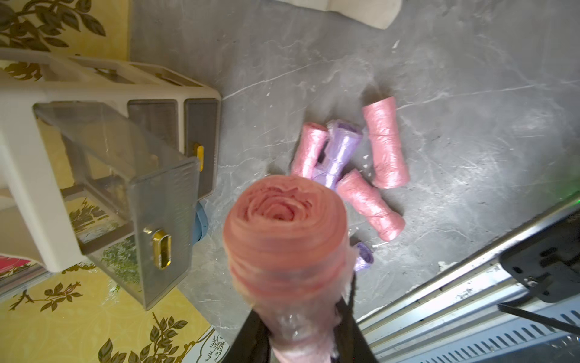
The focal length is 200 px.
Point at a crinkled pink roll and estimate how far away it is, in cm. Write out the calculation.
Position in the image: (355, 191)
Edge pixels: (343, 177), (398, 234)
Apparent size = √((398 − 343)² + (234 − 177)²) = 79 px
True size ≈ 10.2 cm
Depth = focal length × true size / apparent size = 200 × 10.2 / 79 = 25.8 cm
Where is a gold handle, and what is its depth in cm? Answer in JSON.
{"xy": [162, 237], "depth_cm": 20.9}
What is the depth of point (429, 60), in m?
0.230
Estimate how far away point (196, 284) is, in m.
0.644
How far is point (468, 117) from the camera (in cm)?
23.1
